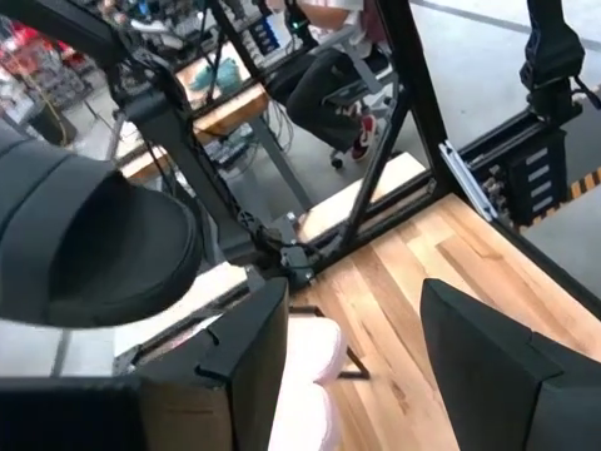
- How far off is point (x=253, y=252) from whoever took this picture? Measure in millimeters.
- 698 millimeters
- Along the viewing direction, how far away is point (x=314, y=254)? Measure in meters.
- 0.791 meters
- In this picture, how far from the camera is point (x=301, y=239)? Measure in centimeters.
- 85.9 centimeters
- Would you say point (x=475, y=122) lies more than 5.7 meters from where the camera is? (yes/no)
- no
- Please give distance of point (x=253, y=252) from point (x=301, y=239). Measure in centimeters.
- 18.1 centimeters
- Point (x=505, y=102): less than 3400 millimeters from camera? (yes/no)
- yes
